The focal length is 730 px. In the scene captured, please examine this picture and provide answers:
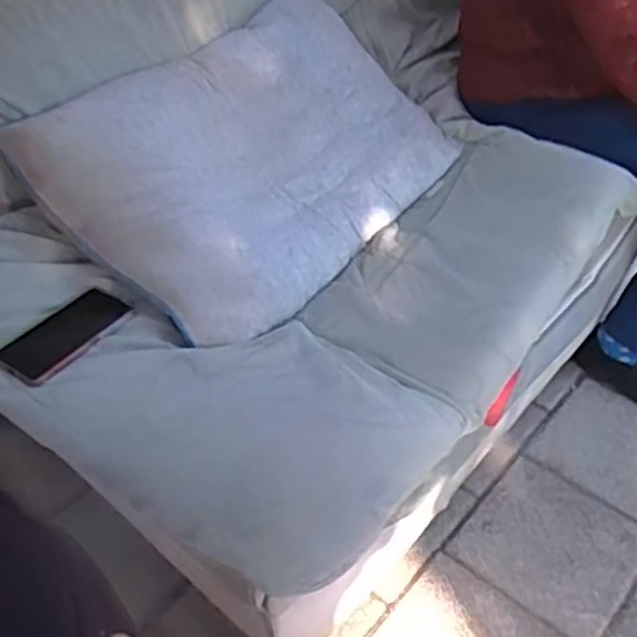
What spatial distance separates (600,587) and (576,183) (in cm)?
61.0

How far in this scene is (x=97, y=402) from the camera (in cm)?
78.6

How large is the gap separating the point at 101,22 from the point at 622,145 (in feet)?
2.67

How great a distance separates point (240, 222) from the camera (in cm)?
101.4

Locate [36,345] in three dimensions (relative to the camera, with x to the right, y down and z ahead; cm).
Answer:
(-33.2, 3.1, 84.9)

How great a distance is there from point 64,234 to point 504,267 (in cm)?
61.2

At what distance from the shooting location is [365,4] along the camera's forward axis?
4.504ft

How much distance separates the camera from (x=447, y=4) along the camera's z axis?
1443 millimetres

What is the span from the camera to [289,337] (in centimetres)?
92.3

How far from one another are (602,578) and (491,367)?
17.07 inches

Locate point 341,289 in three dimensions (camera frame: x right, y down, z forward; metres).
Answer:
(0.032, -0.042, 1.070)

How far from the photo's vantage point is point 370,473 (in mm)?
729

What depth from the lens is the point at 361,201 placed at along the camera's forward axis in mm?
1155

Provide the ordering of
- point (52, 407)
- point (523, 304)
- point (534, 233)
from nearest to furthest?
point (52, 407), point (523, 304), point (534, 233)

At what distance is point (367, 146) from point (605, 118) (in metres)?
0.38

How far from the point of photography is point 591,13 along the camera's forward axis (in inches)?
41.78

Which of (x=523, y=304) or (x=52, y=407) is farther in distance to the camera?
(x=523, y=304)

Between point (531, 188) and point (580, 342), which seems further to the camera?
point (580, 342)

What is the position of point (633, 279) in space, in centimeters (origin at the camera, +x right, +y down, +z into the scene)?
(55.1, -6.9, 132.0)

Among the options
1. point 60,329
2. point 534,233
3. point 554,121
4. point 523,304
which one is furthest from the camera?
point 554,121

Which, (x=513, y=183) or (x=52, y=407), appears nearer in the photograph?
(x=52, y=407)

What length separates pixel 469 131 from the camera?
1.24m

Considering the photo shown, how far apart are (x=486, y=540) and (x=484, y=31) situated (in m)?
0.84
